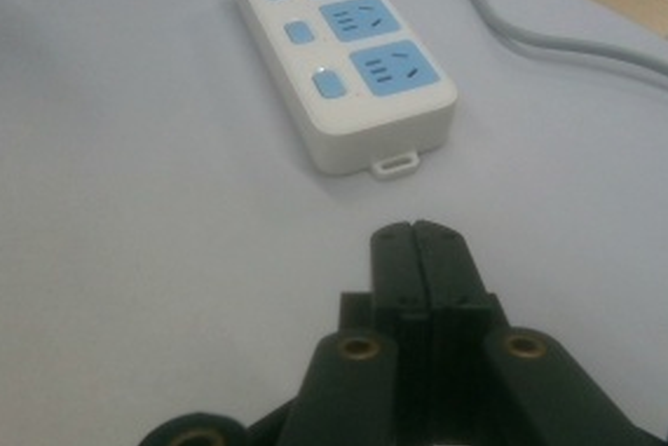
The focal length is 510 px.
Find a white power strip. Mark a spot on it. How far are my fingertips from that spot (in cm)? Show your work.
Where the fingertips would meet: at (407, 259), depth ≈ 11.2 cm
White power strip: at (369, 92), depth ≈ 23.2 cm
Forward = object depth − fingertip depth = 23.2 − 11.2 = 12.0 cm
Right of the fingertips ≈ -0.8 cm
Down from the fingertips ≈ -6.9 cm
Total distance = √(forward² + right² + down²) = √(12.0² + (-0.8)² + (-6.9)²) = 13.9 cm
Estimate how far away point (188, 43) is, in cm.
29.3
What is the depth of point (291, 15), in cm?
26.4
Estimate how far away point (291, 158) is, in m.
0.247
